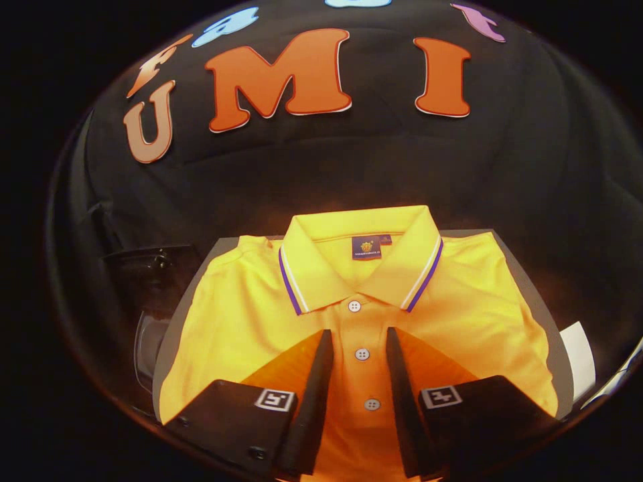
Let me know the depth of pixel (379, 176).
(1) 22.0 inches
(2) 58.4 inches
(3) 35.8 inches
(1) 22.0 inches
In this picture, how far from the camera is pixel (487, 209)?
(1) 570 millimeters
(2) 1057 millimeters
(1) 570 millimeters
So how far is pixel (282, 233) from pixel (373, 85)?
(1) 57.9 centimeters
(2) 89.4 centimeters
(1) 57.9 centimeters
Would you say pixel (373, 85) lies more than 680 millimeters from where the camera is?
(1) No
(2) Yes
(1) No
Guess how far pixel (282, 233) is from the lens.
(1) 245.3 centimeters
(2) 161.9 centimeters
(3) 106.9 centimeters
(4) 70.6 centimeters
(4) 70.6 centimeters
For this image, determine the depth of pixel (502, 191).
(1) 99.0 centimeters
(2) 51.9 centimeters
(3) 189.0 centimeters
(2) 51.9 centimeters
